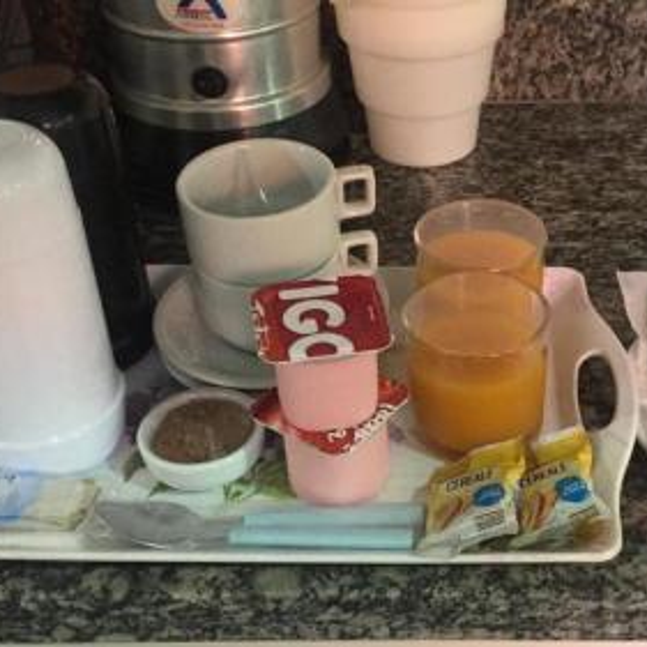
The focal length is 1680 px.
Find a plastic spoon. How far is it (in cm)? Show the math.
Position in the image: (265, 526)
Opposite edges: (97, 516), (415, 528)
Apparent span = √((415 − 97)² + (528 − 516)²) = 318 px
Physical span ≈ 16.9 cm
Depth = focal length × physical span / apparent span = 1680 × 16.9 / 318 = 89.3 cm
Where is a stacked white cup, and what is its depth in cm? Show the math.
Position in the image: (268, 224)
Opposite edges: (194, 272), (369, 166)
Apparent span = √((369 − 194)² + (272 − 166)²) = 205 px
Physical span ≈ 11.6 cm
Depth = focal length × physical span / apparent span = 1680 × 11.6 / 205 = 95.1 cm
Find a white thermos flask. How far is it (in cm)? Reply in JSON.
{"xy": [12, 295], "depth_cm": 86.0}
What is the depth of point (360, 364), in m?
0.862
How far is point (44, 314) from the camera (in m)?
0.875
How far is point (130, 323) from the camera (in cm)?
99.6
